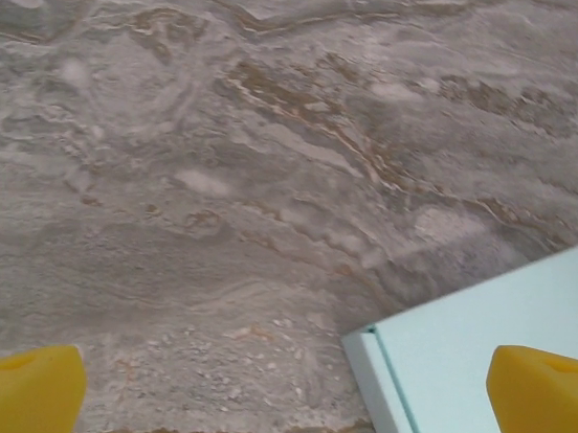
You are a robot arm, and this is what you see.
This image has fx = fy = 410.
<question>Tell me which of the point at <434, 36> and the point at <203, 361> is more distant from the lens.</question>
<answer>That would be the point at <434, 36>.</answer>
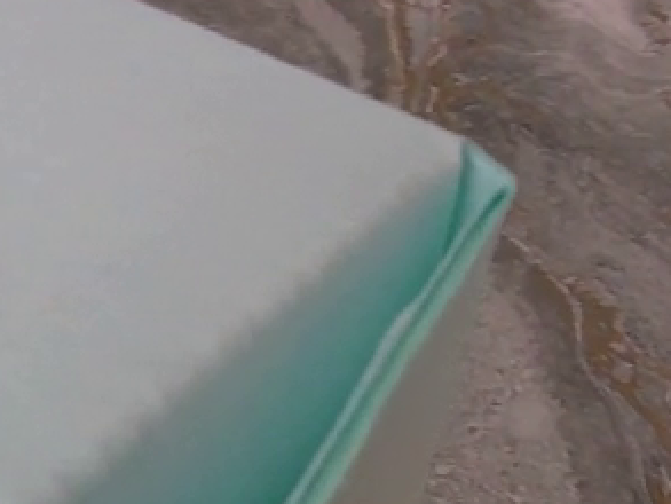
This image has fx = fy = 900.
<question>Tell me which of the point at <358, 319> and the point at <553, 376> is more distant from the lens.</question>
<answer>That would be the point at <553, 376>.</answer>
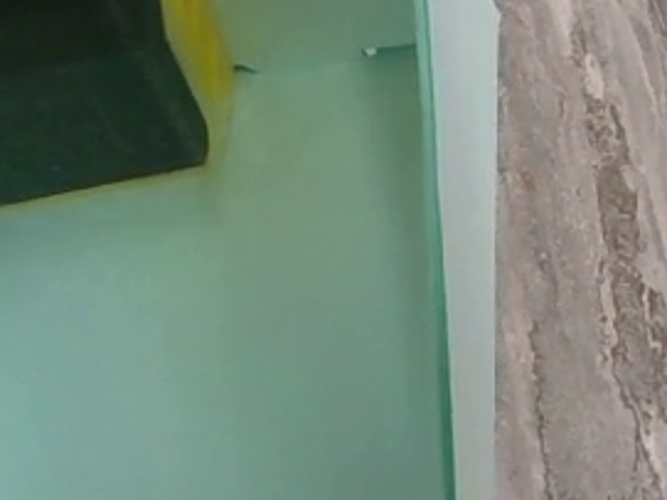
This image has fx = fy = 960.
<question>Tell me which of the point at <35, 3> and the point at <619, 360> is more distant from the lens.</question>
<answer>That would be the point at <619, 360>.</answer>
